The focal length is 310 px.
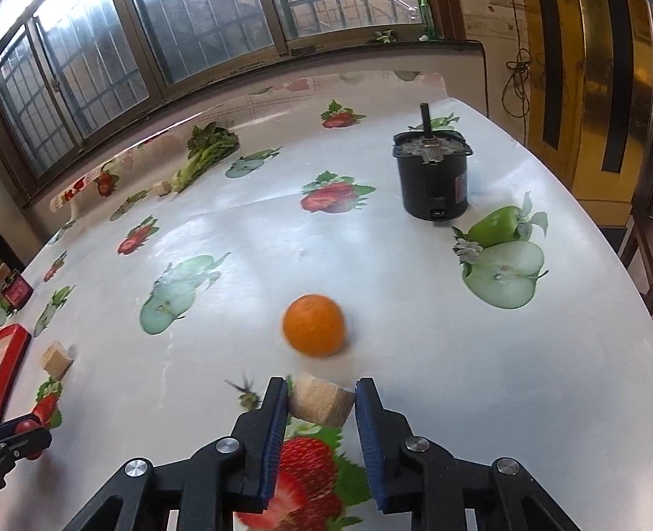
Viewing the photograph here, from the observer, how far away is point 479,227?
0.22 meters

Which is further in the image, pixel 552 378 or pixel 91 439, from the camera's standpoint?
pixel 91 439

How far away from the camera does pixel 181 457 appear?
138 millimetres

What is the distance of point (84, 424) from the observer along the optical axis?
163 mm

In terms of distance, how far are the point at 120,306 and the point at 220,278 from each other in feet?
0.40

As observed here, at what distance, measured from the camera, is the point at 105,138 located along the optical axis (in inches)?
48.09

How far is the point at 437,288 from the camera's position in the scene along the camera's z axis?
0.19 metres

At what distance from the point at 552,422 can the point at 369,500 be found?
99mm

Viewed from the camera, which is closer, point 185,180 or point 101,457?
point 101,457

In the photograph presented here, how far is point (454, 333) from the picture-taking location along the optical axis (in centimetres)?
16.3

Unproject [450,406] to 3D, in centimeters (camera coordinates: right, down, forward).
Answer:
(6.2, 6.8, 13.2)

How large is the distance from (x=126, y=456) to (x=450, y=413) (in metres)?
0.20

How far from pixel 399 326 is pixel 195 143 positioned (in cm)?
54.8

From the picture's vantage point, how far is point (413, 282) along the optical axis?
0.655ft

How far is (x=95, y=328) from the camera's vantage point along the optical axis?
0.800ft

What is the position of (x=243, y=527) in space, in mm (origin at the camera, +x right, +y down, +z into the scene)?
(-40, 123, 103)

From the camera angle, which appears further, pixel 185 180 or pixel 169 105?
pixel 169 105

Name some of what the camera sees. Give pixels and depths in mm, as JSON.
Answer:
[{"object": "black motor can", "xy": [433, 178], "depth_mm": 217}, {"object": "orange", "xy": [314, 324], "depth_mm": 156}, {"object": "tan wafer block", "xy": [320, 406], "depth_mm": 103}]
